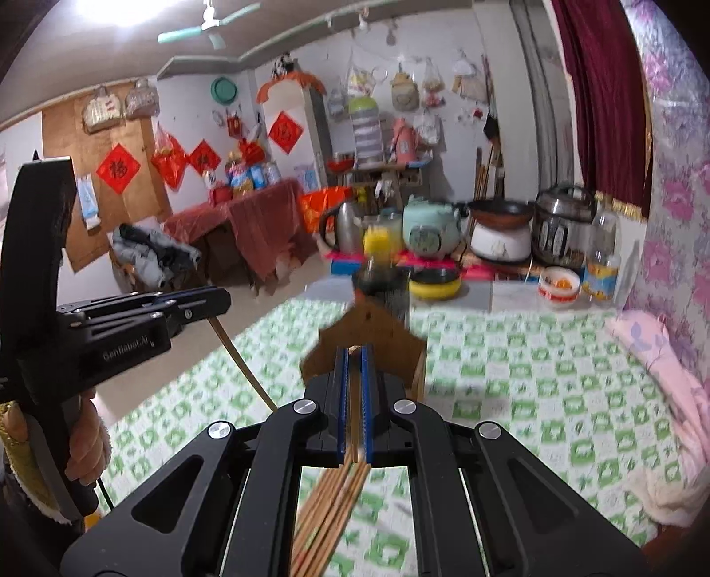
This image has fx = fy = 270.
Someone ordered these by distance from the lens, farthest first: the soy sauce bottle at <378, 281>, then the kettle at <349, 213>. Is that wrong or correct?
wrong
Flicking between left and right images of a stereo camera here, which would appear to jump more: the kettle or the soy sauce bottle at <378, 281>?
the soy sauce bottle
